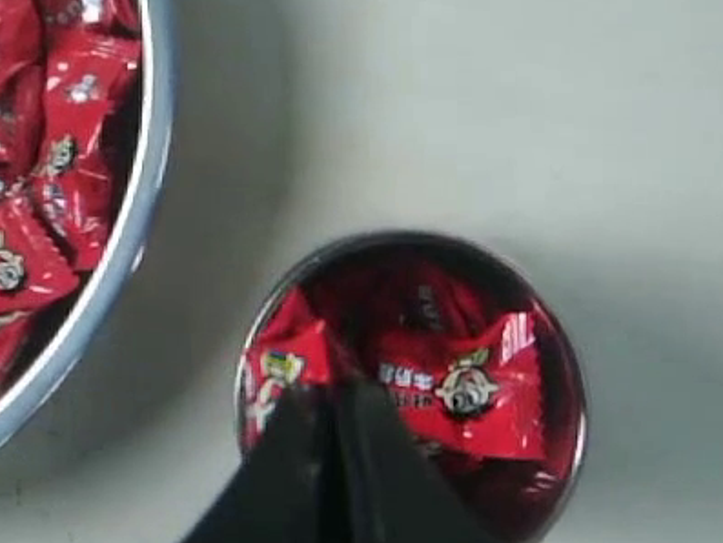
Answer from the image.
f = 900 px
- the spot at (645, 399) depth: 10 inches.
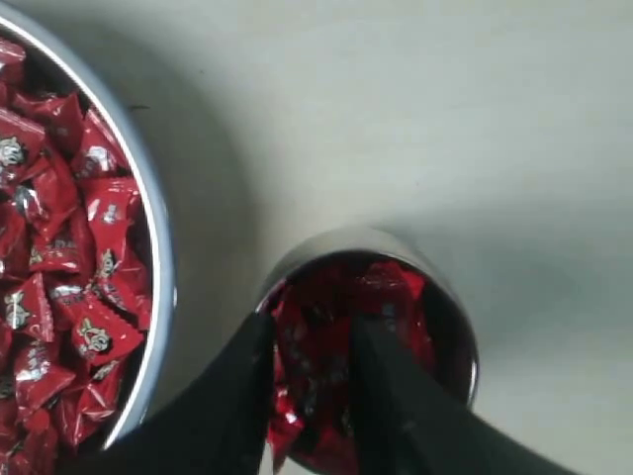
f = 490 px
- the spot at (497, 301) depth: 8 inches.
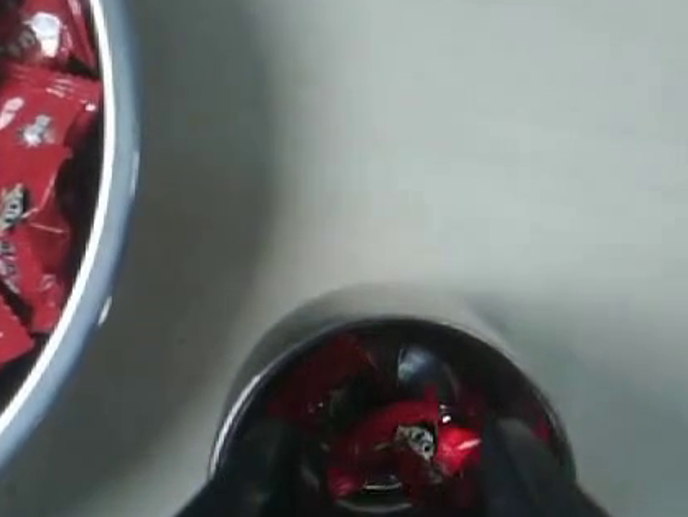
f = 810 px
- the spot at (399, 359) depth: 8 inches.
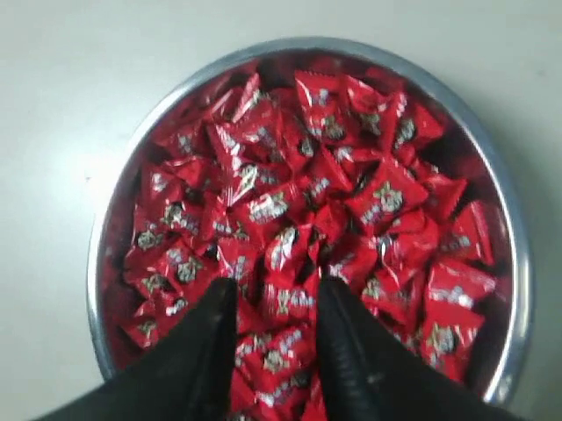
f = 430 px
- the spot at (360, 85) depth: 9 inches.
